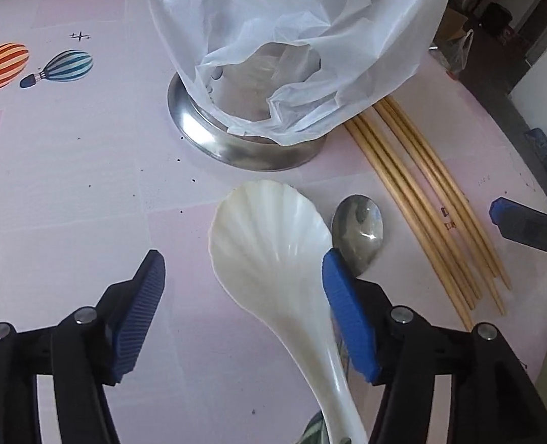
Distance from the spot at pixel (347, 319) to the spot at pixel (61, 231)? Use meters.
0.14 metres.
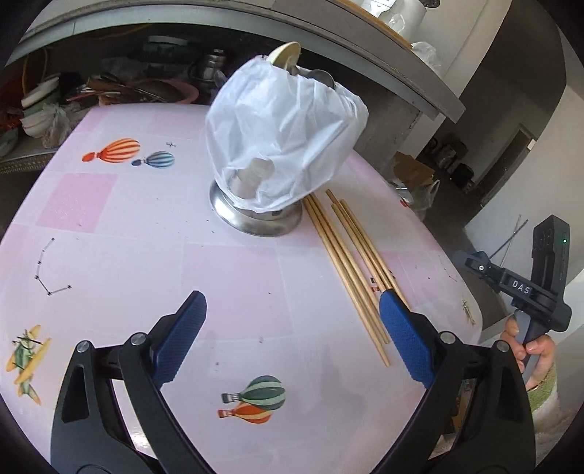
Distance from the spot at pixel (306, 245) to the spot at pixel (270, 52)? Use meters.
0.80 metres.
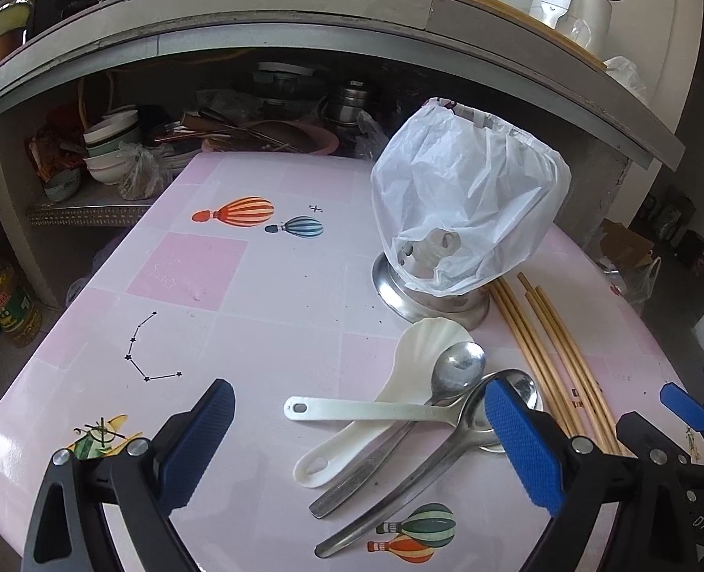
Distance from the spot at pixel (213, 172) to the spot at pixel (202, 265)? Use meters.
0.19 metres.
